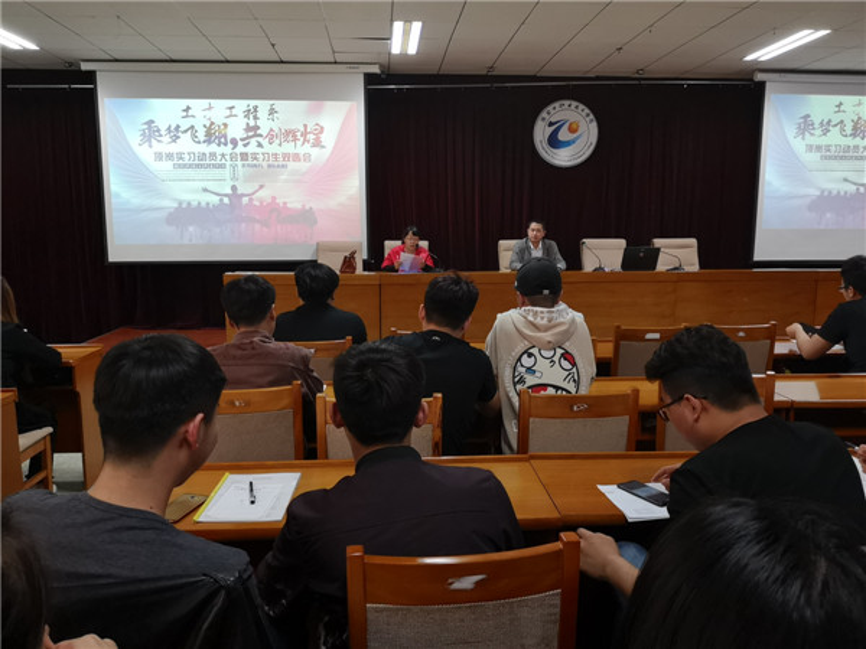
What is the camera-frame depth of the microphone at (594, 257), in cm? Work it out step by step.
Edges: (585, 239), (585, 270)
Actual size across the line of sight ≈ 31.6 cm
Size in pixels = 270 − 239 = 31 px
Focal length ≈ 680 px
Distance from the camera = focal length × actual size ÷ size in pixels = 680 × 31.6 ÷ 31 = 693.2 cm
